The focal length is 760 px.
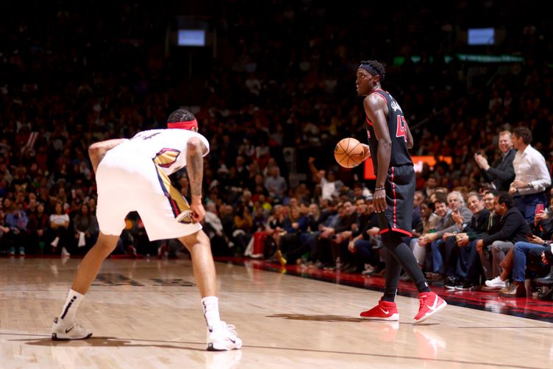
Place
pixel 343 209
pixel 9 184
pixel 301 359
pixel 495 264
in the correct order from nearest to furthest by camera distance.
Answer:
pixel 301 359 → pixel 495 264 → pixel 343 209 → pixel 9 184

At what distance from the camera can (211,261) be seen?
4399mm

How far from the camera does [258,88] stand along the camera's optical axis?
2161 cm

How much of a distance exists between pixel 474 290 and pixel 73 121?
1338 cm

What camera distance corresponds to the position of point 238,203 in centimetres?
1588

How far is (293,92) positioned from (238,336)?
16797 millimetres

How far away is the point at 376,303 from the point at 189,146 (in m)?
3.10

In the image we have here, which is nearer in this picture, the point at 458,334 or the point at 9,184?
the point at 458,334

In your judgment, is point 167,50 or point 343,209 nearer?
point 343,209

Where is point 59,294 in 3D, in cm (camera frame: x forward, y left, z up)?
(721, 206, -105)

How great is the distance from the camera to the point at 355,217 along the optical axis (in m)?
11.8

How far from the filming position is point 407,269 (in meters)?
5.52

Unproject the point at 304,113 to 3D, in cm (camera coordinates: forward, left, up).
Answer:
(2003, -74, 187)

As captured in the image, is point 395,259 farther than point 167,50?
No

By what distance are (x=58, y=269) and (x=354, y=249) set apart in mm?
4270

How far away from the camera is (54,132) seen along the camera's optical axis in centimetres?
1865

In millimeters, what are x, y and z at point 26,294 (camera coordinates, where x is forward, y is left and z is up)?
(7199, 2371, -1038)

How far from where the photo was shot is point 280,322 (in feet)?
17.7

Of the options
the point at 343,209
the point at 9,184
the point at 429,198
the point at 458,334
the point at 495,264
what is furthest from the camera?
the point at 9,184

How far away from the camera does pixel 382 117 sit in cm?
549

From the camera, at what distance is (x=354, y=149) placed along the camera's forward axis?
585cm

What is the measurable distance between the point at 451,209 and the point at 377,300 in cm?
277

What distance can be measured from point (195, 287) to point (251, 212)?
8104mm
